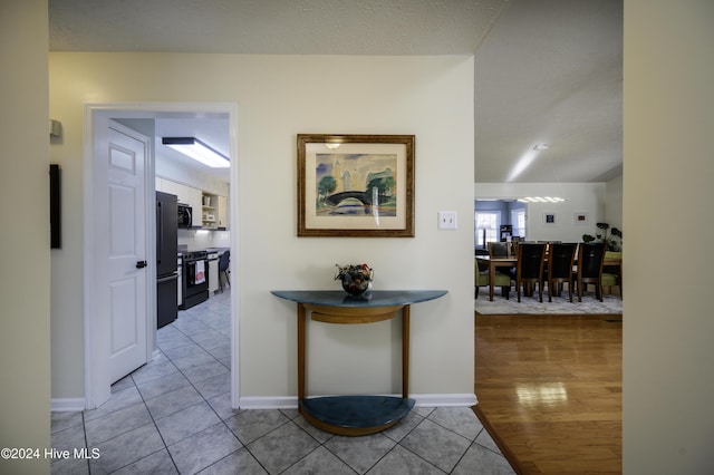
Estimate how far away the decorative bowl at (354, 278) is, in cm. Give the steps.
Opposite edges: (335, 278), (373, 278)
True span ≈ 24.1 cm
Span in the image = 373 − 335 = 38 px
Focal length ≈ 270 px
Depth = focal length × true span / span in the image = 270 × 24.1 / 38 = 171.2 cm
